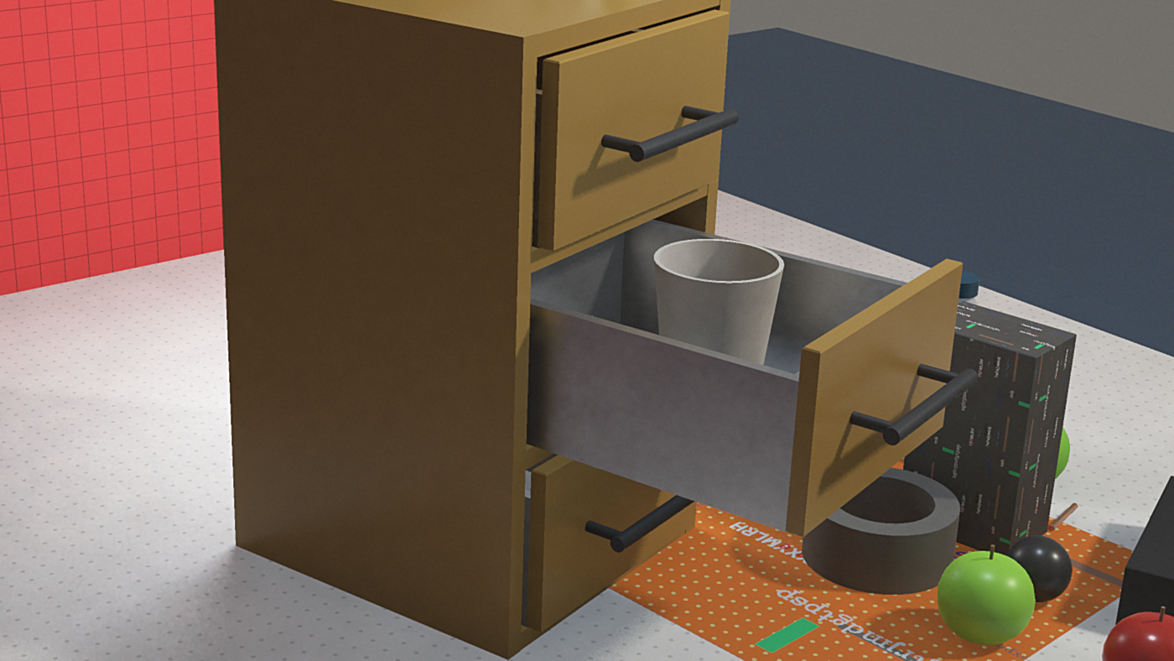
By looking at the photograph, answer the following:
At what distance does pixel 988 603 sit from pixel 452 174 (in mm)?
457

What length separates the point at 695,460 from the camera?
3.533ft

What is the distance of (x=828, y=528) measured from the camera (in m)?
1.288

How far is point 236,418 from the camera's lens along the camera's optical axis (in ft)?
4.175

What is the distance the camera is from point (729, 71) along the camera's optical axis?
6.747 metres

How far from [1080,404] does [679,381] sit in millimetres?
672

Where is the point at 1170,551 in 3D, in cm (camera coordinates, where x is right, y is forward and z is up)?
(41.1, 126.3, -15.6)

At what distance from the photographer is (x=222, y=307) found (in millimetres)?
1755

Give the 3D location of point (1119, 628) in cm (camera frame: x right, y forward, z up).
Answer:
(34.4, 115.6, -19.2)

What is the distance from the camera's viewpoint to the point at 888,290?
117.9cm

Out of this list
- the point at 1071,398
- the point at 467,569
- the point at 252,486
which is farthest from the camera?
the point at 1071,398

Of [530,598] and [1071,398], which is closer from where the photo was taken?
[530,598]

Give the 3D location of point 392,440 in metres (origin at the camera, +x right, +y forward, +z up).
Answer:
(-0.129, 1.189, -0.073)

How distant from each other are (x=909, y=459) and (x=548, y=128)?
461 millimetres

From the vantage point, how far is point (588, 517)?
1.205m

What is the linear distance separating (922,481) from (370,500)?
1.378ft

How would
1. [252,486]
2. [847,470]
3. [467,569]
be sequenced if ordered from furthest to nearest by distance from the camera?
[252,486] → [467,569] → [847,470]

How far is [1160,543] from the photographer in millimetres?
1274

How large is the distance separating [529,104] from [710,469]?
24.2 centimetres

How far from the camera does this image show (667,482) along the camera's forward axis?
109.4 cm

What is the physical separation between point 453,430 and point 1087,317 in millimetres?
3580

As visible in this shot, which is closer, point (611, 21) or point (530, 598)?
point (611, 21)

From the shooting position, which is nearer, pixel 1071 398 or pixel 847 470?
pixel 847 470
